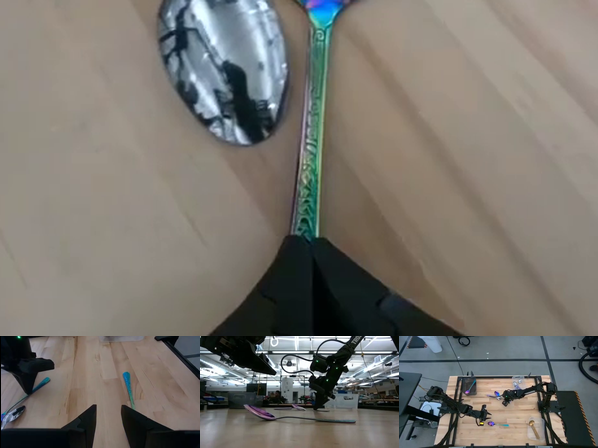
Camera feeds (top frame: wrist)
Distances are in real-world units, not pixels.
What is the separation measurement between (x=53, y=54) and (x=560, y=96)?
0.14 metres

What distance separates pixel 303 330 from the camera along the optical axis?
6.1cm

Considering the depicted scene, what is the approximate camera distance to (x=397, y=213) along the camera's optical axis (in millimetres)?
107

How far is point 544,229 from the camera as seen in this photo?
105 mm

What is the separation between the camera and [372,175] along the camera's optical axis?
0.357 feet

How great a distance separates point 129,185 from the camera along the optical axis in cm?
11.1

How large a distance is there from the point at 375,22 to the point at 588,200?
69 mm

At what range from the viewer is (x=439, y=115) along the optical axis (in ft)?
0.36

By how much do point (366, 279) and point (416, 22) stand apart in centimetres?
7.1

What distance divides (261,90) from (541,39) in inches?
2.90

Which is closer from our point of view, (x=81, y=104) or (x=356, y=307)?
(x=356, y=307)

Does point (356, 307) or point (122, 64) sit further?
point (122, 64)

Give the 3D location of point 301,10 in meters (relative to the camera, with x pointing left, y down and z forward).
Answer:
(-0.001, -0.043, 0.116)

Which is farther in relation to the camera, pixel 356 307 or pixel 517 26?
pixel 517 26

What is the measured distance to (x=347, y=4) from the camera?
0.11 m

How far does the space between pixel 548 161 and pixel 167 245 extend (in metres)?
0.10

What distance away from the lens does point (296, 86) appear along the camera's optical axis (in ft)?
0.37

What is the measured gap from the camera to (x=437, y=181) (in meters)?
0.11

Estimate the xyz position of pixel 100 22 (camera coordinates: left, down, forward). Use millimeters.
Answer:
(57, -42, 119)

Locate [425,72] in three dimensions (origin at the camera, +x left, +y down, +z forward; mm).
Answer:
(-33, -25, 112)

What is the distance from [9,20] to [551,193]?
15.7 cm
